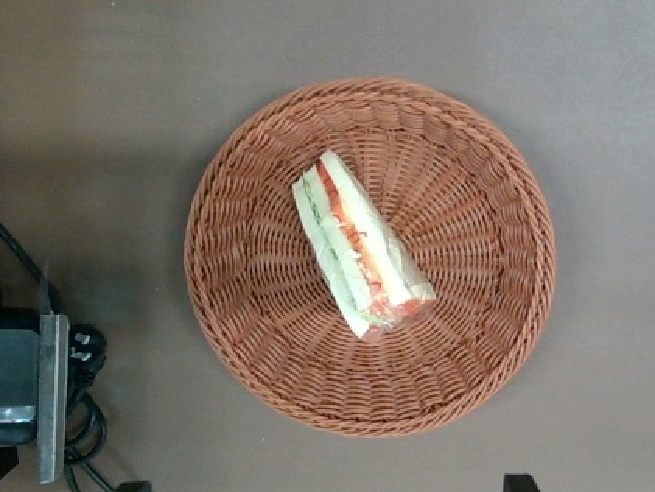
Query: Any idea how wide the basket is? Measure in cm. Roughly is fine. Answer in a sentence.
Result: The physical width of the basket comes out to 29 centimeters.
Query: The basket or the sandwich: which one is nearer the camera? Answer in a sentence.
Result: Comparing the basket with the sandwich, the nearer to the camera is the sandwich.
